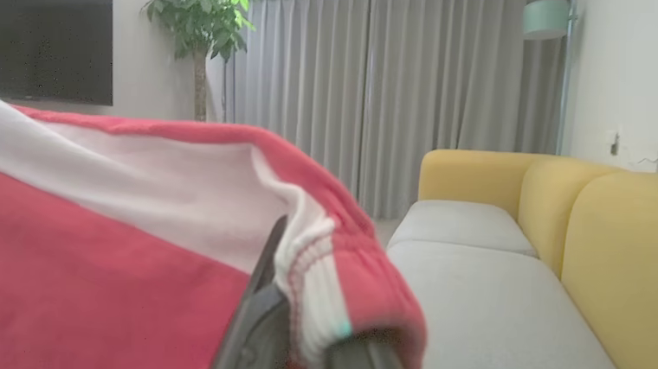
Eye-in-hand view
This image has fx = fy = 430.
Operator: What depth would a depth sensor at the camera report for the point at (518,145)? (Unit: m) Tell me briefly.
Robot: Estimated at 3.47 metres.
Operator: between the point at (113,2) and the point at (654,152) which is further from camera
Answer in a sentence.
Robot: The point at (113,2) is farther.
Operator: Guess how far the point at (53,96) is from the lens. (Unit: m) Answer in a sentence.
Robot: It's about 2.31 metres away.
